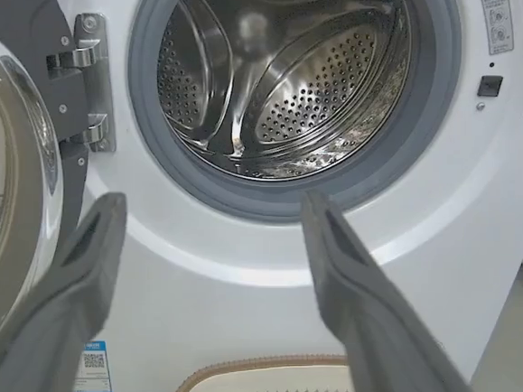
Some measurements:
> Check: the spot at 473,89 nearer than 1000 millimetres to camera? True or false?
true
> Is it the spot at 454,207 or the spot at 73,191 that's closer to the camera?
the spot at 73,191
> how far between the spot at 216,252 and the spot at 436,185
A rough figure will do. Write numbers in words.
two hundred sixty-nine millimetres
> camera to the spot at 216,252 distance pls
A rough figure will do. Write numbers in words.
five hundred thirty-six millimetres
> Estimate, in the real 3D scene, the distance from the spot at 454,207 to the spot at 473,89. A rough figure will do. Write numbers in words.
one hundred thirty-seven millimetres
> Quick one: depth of the spot at 272,220? A rough figure will do. Write numbers in words.
five hundred twenty-seven millimetres
> Say the depth of the spot at 436,185. A rough figure will do. Write numbers in words.
five hundred twenty-seven millimetres
